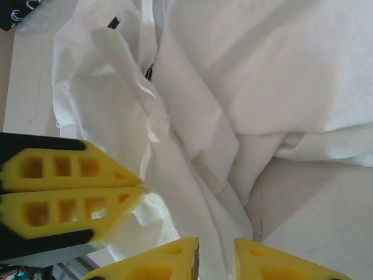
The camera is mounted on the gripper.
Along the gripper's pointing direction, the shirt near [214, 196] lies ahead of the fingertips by 0.061 m.
